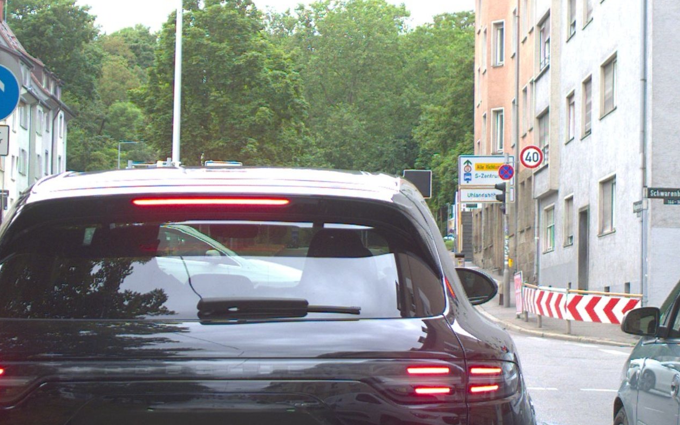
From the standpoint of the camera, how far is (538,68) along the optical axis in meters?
60.0

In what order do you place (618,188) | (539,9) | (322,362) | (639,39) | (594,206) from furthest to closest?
(539,9)
(594,206)
(618,188)
(639,39)
(322,362)

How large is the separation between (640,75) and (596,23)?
6910mm

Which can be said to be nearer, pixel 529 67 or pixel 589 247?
pixel 589 247

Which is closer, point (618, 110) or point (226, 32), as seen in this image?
point (618, 110)

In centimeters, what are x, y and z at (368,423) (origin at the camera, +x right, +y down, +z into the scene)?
(8, 56, 492)

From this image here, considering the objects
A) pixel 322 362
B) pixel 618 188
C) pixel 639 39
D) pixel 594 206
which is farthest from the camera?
pixel 594 206

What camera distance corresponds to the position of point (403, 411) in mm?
4914

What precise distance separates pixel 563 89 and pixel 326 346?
4753 cm

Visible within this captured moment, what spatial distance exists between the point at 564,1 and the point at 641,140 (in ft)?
43.6

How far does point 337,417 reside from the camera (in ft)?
15.8

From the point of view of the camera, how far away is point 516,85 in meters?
64.7

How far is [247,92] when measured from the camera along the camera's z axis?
202ft

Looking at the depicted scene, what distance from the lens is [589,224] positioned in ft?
154

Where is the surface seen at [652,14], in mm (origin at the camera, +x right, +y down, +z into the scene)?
(6449, -4046, 38317)

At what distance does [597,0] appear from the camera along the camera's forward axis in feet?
153

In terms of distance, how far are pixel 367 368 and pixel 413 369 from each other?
6.9 inches

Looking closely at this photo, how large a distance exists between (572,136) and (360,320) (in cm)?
4573

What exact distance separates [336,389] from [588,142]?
143ft

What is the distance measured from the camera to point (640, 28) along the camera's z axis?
40.0 metres

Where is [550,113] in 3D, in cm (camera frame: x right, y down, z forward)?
(613, -287, 5407)

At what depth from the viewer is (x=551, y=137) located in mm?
53990
